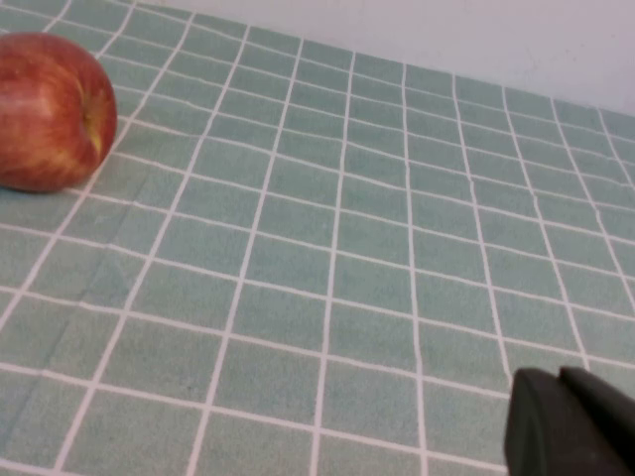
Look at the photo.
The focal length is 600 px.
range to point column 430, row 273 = 14.6 inches
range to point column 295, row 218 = 14.8 inches
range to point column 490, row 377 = 12.8 inches
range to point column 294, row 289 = 13.2 inches
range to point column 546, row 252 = 16.2 inches
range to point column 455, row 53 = 22.2 inches
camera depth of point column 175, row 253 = 13.1 inches
